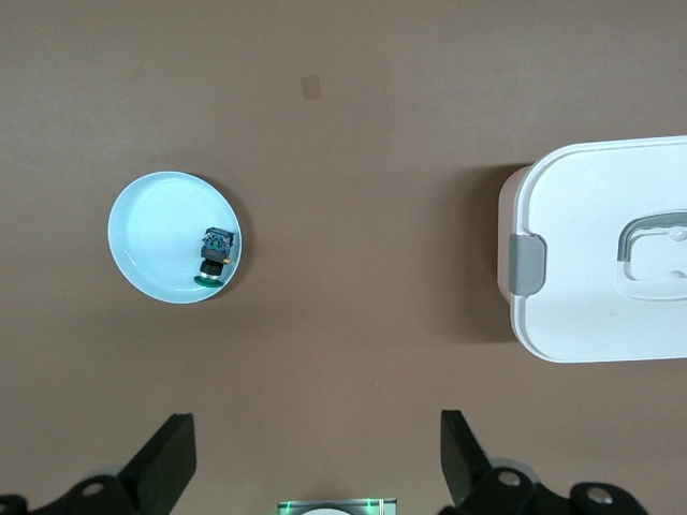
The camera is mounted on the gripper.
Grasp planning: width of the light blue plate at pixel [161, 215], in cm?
18.4
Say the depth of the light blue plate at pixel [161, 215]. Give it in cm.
57.9
